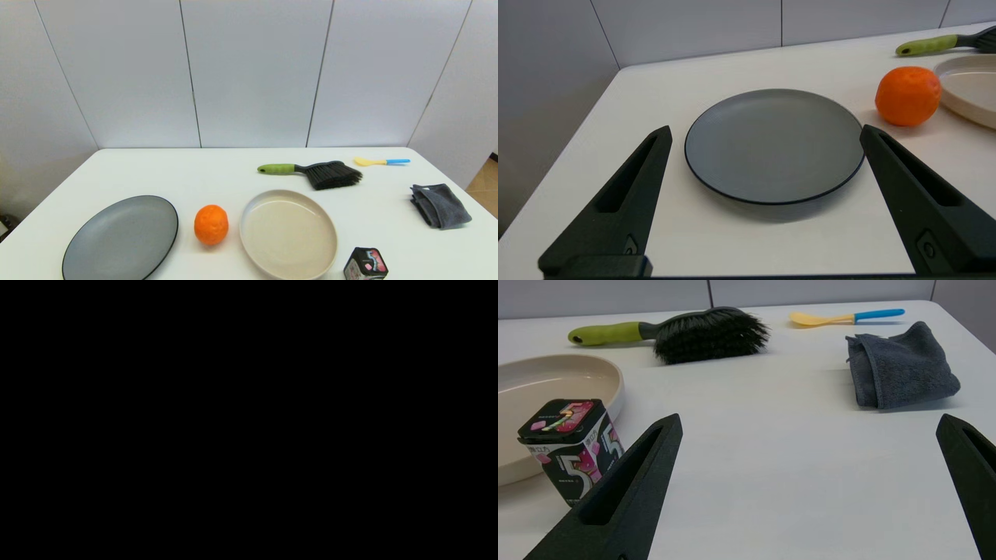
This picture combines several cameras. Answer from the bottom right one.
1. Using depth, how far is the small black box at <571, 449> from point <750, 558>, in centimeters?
Roughly 15.2 centimeters in a straight line.
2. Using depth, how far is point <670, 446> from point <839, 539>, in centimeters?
Roughly 17.7 centimeters in a straight line.
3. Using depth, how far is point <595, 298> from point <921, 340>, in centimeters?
Roughly 58.1 centimeters in a straight line.
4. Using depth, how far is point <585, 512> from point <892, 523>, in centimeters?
Roughly 22.8 centimeters in a straight line.
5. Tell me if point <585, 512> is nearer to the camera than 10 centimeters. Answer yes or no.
yes
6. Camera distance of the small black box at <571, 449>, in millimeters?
The depth is 248 millimeters.
